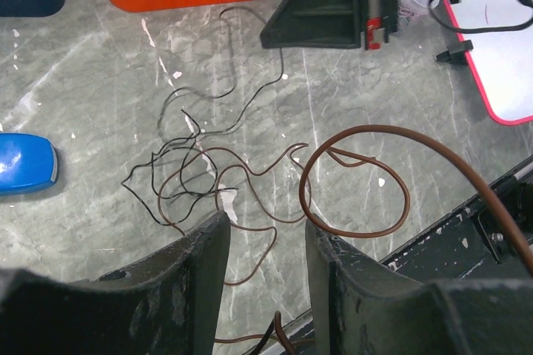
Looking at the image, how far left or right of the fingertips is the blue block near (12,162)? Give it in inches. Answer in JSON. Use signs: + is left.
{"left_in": 7.2}
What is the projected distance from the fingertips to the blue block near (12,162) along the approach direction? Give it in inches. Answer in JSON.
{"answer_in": 2.7}
